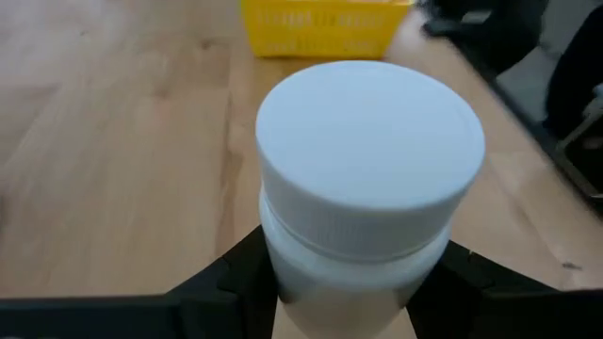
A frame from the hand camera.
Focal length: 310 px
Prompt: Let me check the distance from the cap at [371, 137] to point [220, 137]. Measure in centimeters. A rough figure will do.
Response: 20

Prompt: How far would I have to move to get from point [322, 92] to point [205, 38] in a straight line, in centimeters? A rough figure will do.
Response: 33

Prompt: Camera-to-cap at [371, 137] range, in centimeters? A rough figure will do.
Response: 5

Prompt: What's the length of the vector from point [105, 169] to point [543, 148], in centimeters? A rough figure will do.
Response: 31

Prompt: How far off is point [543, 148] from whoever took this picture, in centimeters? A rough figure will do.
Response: 23

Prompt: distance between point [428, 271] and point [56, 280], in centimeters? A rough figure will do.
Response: 18

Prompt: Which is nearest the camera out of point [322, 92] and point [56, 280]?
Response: point [322, 92]

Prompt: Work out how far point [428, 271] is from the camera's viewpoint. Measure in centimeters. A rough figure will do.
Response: 6

